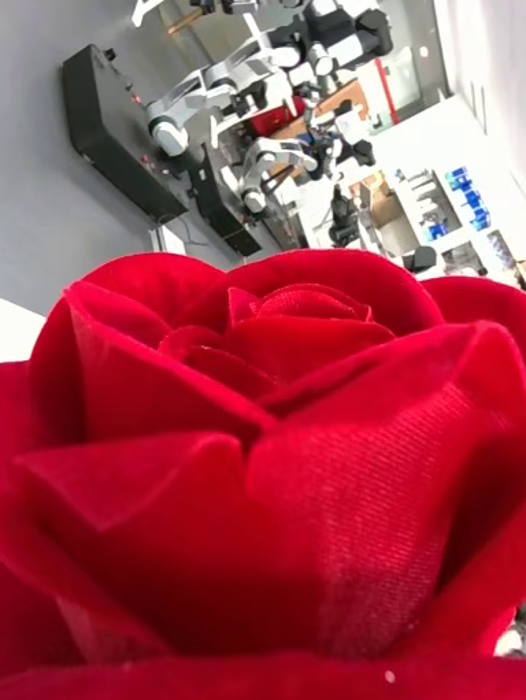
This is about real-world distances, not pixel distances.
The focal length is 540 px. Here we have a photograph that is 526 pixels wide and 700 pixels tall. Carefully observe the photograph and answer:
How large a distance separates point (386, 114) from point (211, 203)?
11.459 ft

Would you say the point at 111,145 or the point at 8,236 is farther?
the point at 111,145

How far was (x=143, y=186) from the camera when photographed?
2647mm

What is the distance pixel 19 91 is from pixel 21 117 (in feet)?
0.50

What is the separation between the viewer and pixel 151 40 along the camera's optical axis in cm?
417.6

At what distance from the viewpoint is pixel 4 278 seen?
5.530ft

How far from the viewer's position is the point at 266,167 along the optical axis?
12.009ft

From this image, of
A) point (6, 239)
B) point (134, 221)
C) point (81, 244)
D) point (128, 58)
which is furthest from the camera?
point (128, 58)

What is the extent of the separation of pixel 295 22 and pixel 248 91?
35.6cm

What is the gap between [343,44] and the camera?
2319mm

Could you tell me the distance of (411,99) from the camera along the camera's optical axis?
19.627 feet

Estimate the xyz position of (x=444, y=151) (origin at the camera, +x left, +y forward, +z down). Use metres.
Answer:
(-1.927, 5.663, -2.110)

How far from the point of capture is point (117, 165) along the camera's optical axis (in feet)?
8.23

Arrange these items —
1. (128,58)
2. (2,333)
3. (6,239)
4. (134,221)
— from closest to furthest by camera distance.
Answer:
(2,333), (6,239), (134,221), (128,58)

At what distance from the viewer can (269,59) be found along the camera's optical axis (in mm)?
2452

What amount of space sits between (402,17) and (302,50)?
12.266ft

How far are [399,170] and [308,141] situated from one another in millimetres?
2643

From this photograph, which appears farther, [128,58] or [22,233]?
[128,58]

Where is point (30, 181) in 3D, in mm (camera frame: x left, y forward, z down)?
(852, 2021, -620)

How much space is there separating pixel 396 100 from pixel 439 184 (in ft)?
3.76

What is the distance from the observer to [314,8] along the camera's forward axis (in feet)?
7.74

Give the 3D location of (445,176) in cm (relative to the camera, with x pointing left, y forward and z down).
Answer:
(-192.8, 562.1, -183.5)

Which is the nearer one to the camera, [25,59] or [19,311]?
[19,311]
